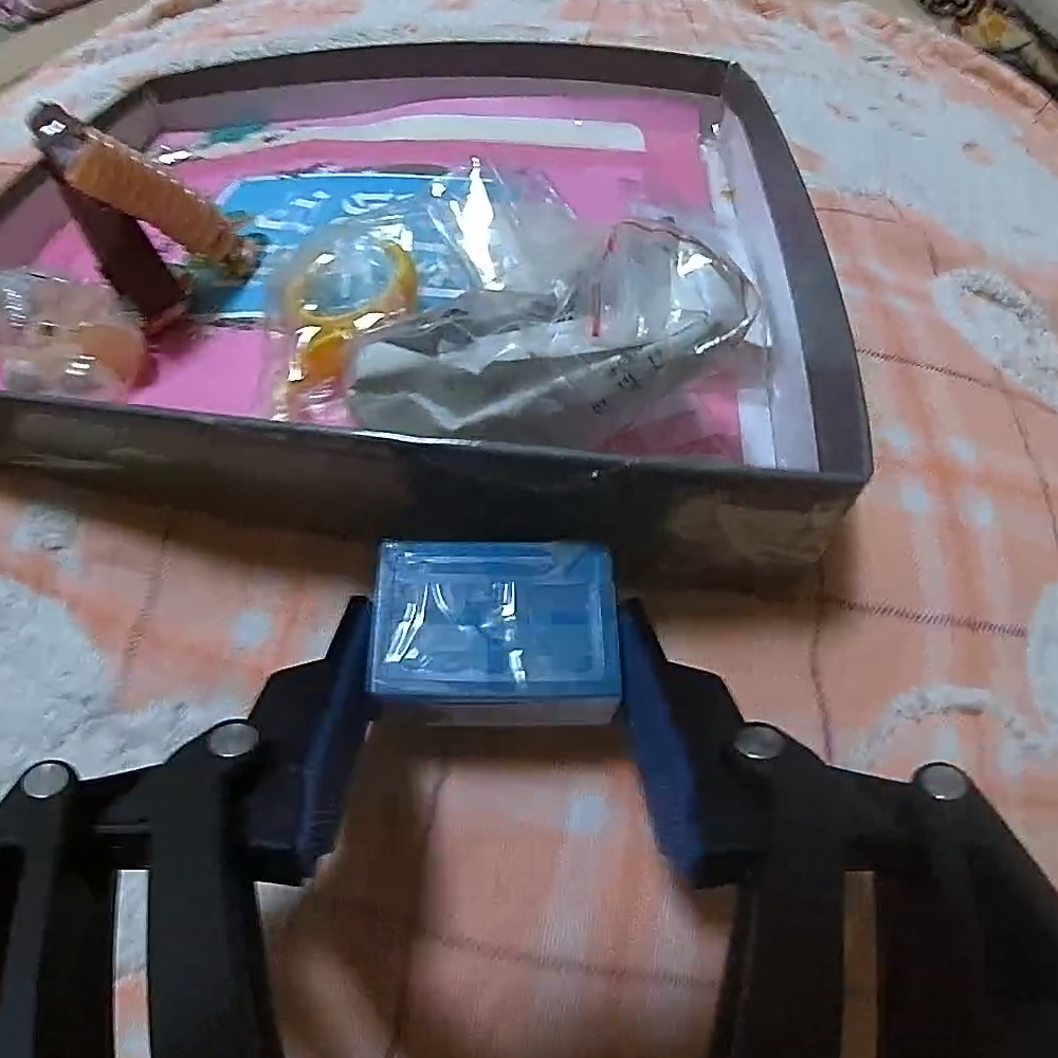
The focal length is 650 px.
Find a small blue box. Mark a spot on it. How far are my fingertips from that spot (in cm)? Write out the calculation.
Where the fingertips would meet: at (499, 636), depth ≈ 12.9 cm
Small blue box: at (479, 632), depth ≈ 10.5 cm
Ahead = object depth − fingertip depth = 10.5 − 12.9 = -2.4 cm
Right of the fingertips ≈ -0.4 cm
Down from the fingertips ≈ -0.7 cm
Distance = √(ahead² + right² + down²) = √((-2.4)² + (-0.4)² + (-0.7)²) = 2.5 cm
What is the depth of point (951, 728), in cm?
10.2
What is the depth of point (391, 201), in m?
0.215
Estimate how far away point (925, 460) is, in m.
0.141
